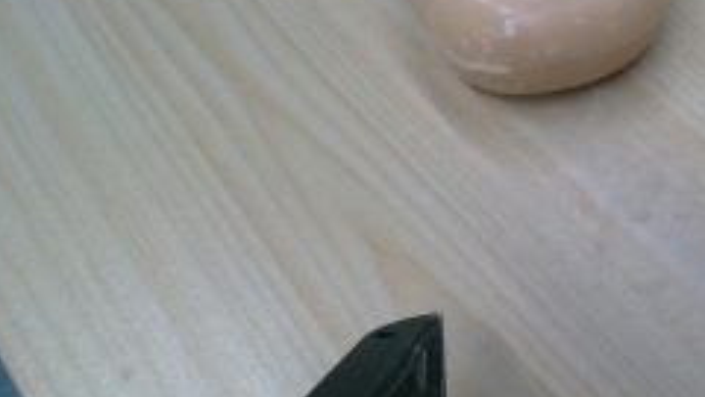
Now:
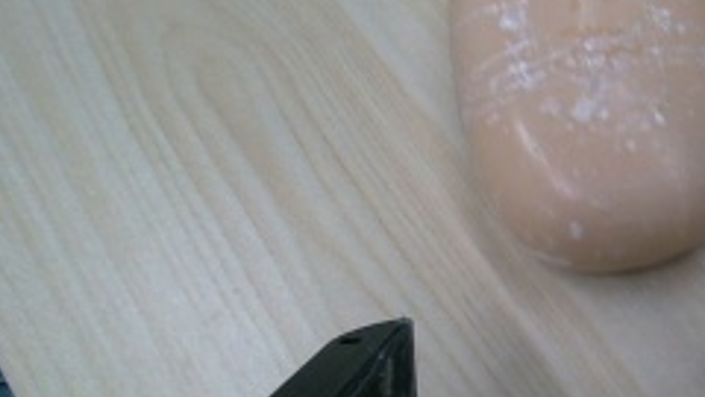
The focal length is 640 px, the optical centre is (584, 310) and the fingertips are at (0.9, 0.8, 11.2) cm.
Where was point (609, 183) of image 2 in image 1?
out of view
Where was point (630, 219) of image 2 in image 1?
[560, 9]
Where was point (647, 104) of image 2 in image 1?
out of view
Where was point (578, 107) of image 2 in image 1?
out of view
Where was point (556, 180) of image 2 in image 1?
out of view
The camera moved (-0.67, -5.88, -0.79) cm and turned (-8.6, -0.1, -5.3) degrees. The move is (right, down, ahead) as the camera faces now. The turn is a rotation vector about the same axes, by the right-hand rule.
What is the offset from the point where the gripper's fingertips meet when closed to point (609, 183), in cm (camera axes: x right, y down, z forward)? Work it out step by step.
Same point in image 1: out of view, so can't triangulate
Estimated depth: about 12.1 cm
Right of the camera = (x - centre x) * depth / focal length = (609 - 584) * 12.1 / 640 = 0.5 cm
Down from the camera = (y - centre y) * depth / focal length = (183 - 310) * 12.1 / 640 = -2.4 cm
Offset = (right, down, depth) - fingertips = (0.5, -2.4, 12.1) - (0.9, 0.8, 11.2) = (-0.4, -3.2, 0.9) cm
Would closing now pinch that exact spot? no
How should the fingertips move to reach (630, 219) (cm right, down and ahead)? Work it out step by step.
Same point in image 1: (560, 9)
Lens distortion: small
Without the rotation = (560, 9) rotated by (8.6, 0.1, 5.3) degrees = (594, -119)
Parallax in y = -119 - 219 = -338 px
Pixels from centre = -119 - 310 = -429 px
Depth = (focal length * move down - pixels from centre * move ahead) / parallax = (640 * (-5.88) - (-429) * (-0.79)) / (-338) = (-3763.2 - 338.91) / (-338) = -4102.11 / (-338) = 12.1 cm
Right of the camera = (x - centre x) * depth / focal length = (630 - 584) * 12.1 / 640 = 0.9 cm
Down from the camera = (y - centre y) * depth / focal length = (219 - 310) * 12.1 / 640 = -1.7 cm
Offset = (right, down, depth) - fingertips = (0.9, -1.7, 12.1) - (0.9, 0.8, 11.2) = (0.0, -2.5, 0.9) cm
Would closing now pinch that exact spot? no
